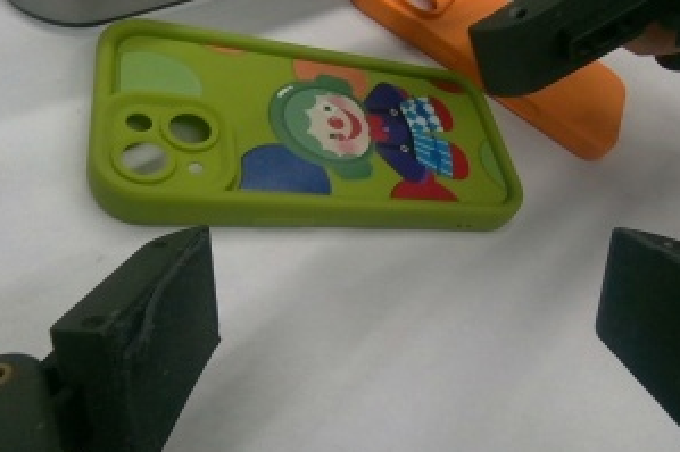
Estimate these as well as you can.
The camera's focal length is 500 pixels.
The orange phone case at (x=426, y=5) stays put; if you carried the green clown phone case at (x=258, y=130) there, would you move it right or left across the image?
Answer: right
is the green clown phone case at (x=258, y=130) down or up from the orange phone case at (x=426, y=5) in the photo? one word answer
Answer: down
